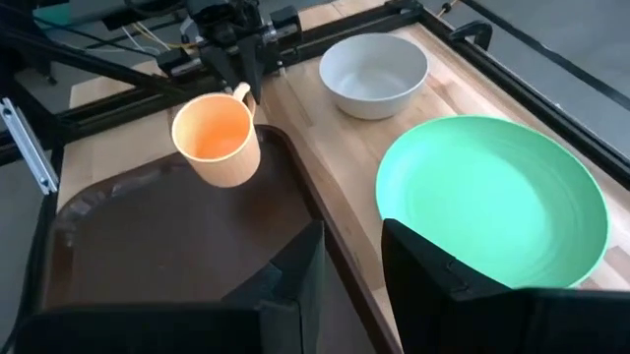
To line up with the gripper, the tray at (160, 239) must be moved to the right in this image.
The green plate at (482, 185) is offset from the cup at (213, 133), in the camera's directions, by 346 mm right, 65 mm down and 21 mm forward.
The vertical direction in the image that takes the gripper away from the tray at (160, 239) is up.
